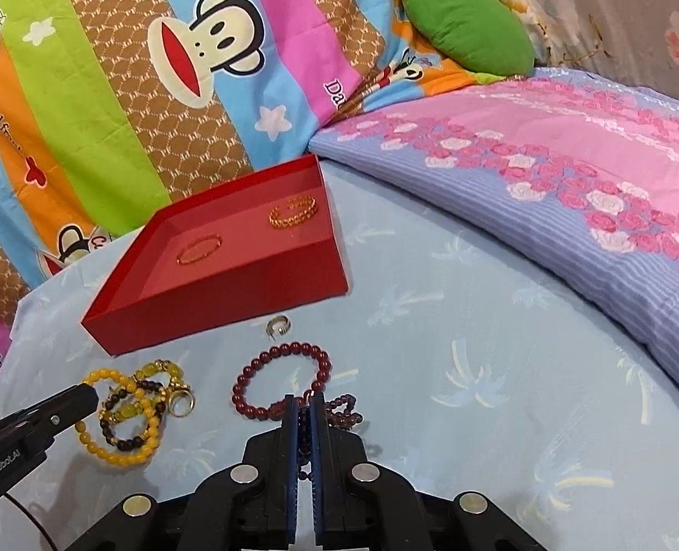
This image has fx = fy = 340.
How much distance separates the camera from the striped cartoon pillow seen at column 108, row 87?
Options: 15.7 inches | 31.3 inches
15.7 inches
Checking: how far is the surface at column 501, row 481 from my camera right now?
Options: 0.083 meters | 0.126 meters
0.126 meters
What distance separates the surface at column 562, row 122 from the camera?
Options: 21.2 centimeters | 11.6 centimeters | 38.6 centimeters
38.6 centimeters
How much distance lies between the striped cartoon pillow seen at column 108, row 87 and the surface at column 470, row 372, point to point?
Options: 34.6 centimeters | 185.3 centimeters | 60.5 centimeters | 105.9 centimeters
60.5 centimeters
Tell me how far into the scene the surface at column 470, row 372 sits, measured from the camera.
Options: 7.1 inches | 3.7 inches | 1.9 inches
7.1 inches
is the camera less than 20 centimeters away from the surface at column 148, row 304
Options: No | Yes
No
